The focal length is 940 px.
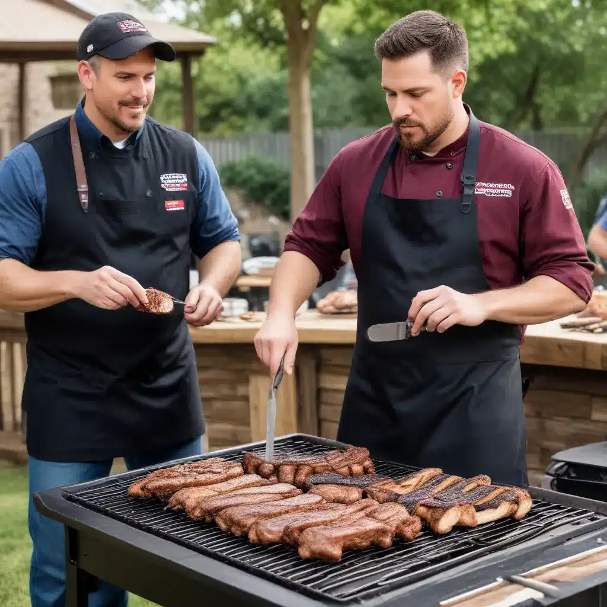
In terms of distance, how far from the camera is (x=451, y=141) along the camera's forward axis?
294 cm

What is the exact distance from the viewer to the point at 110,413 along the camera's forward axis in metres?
3.15

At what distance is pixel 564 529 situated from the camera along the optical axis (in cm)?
216

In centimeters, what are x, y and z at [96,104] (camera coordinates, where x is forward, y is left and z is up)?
(318, 70, 68)

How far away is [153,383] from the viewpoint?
3227 mm

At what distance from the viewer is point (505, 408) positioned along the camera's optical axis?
2.87 meters

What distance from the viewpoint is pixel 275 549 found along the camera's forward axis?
209 centimetres

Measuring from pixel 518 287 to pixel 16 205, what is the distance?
5.35 ft

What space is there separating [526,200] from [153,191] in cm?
127

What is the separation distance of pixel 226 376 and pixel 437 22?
3243 millimetres

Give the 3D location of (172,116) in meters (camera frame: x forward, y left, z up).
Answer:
(29.48, 4.14, 5.89)

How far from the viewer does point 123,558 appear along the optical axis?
221 cm

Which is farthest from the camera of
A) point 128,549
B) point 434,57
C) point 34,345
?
point 34,345

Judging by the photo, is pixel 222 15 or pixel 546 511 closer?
pixel 546 511

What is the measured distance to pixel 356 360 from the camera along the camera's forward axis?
3.04 metres

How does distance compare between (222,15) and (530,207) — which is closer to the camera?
(530,207)

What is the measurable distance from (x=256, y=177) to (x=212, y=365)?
15.2 m

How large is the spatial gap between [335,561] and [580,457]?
1.57 meters

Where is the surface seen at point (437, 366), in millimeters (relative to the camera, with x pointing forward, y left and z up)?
(2842, -406, -192)

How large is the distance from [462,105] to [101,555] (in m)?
1.73

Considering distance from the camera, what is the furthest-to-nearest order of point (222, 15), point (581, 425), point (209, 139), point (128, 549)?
point (209, 139) → point (222, 15) → point (581, 425) → point (128, 549)

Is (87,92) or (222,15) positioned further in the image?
(222,15)

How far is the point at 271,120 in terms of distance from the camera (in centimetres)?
2592
